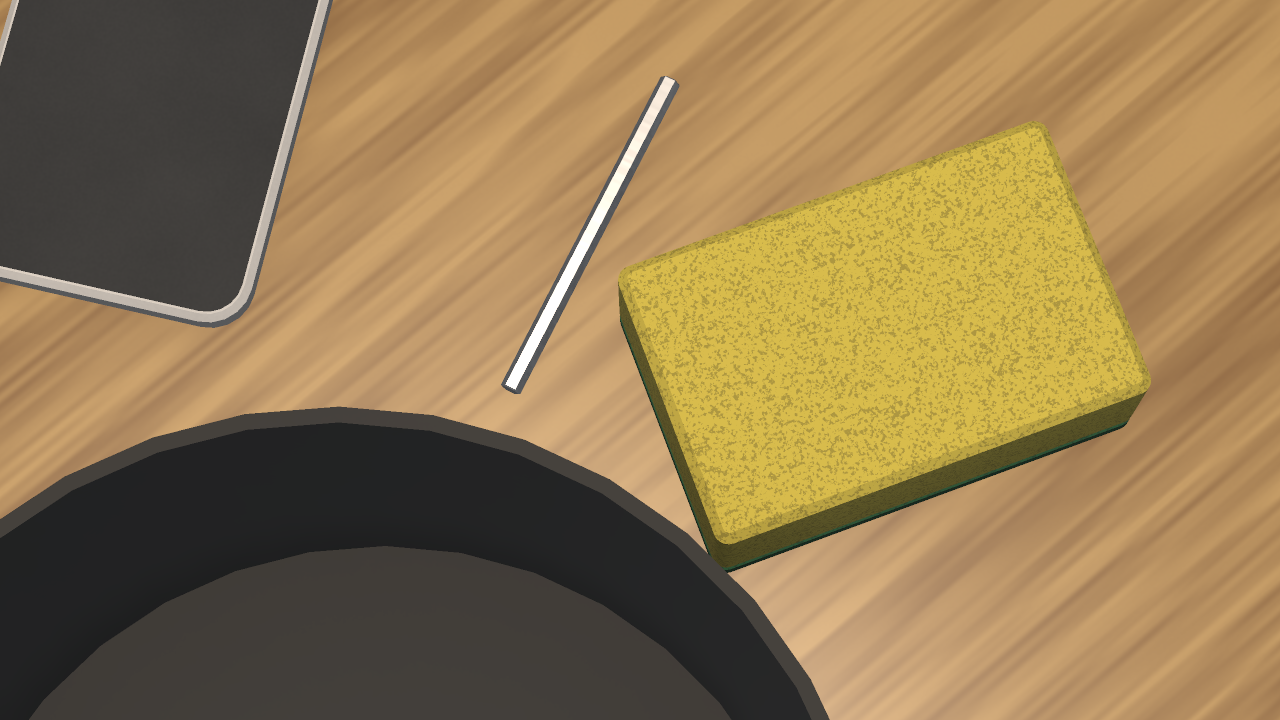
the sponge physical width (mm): 69
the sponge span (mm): 99
